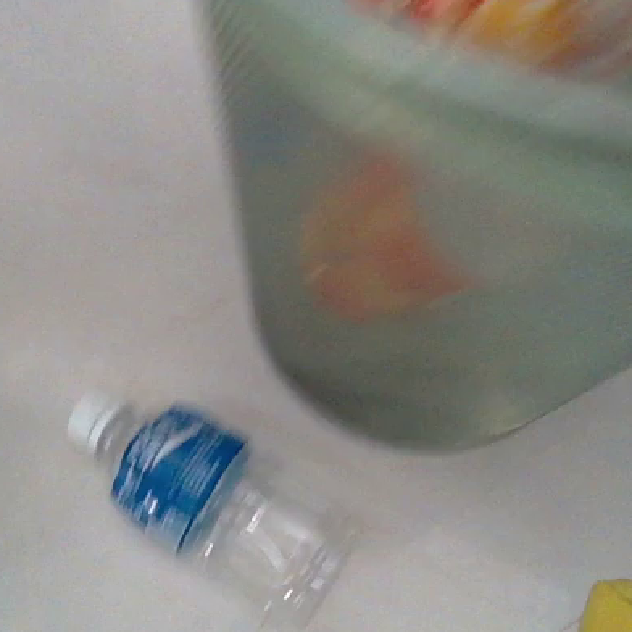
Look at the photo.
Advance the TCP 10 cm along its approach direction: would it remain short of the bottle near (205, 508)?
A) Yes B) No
A
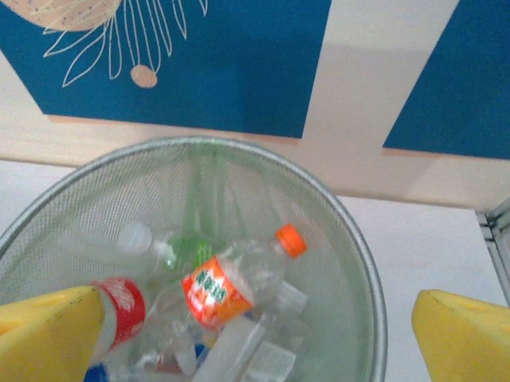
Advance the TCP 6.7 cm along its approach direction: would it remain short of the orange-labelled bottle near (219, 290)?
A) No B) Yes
B
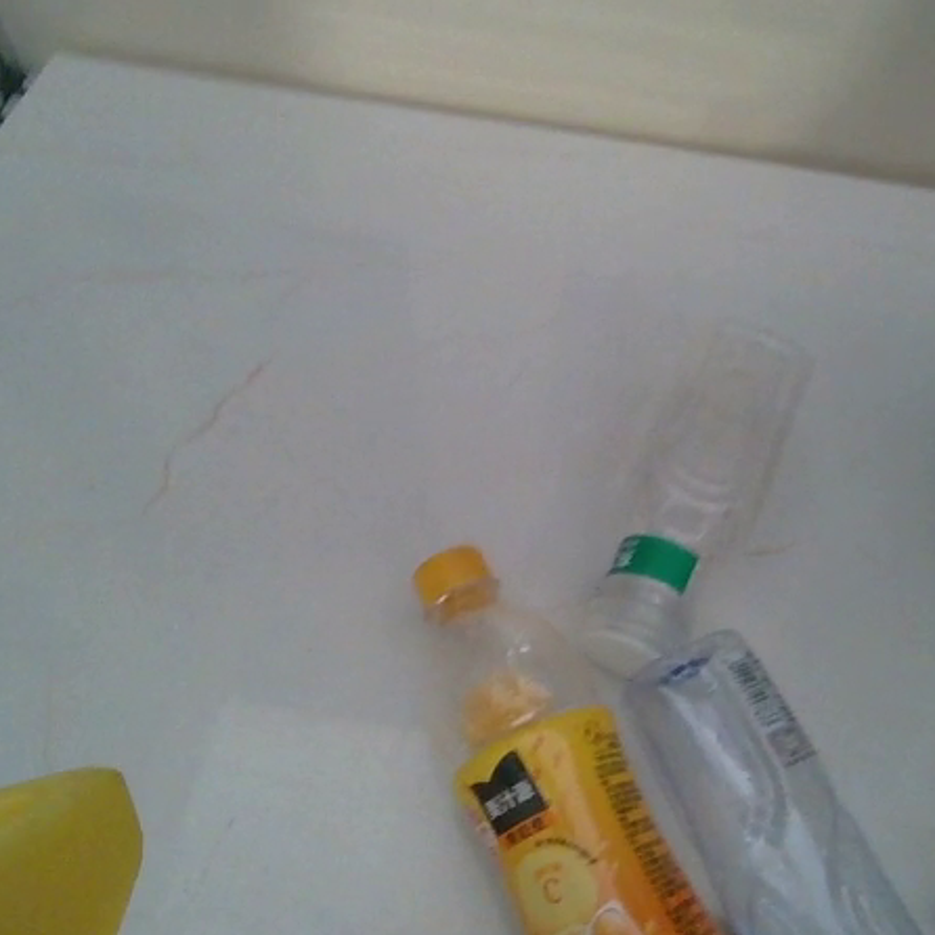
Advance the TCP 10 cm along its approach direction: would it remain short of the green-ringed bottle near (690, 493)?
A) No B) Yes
B
